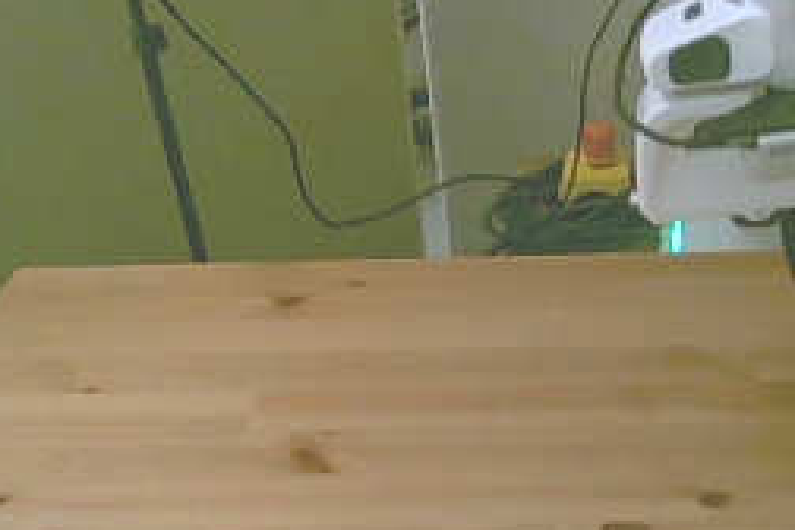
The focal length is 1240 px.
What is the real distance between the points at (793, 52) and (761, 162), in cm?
7.2
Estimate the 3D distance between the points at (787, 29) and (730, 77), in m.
0.037
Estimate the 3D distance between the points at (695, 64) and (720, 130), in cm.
4.8
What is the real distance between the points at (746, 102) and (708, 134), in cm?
3.1
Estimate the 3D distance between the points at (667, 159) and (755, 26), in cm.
8.9
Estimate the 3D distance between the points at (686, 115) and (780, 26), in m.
0.068
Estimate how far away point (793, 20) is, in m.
0.590
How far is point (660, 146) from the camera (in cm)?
64.9
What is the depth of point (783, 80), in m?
0.608
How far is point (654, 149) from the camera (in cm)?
64.8
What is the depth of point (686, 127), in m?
0.648
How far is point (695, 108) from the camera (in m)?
0.631
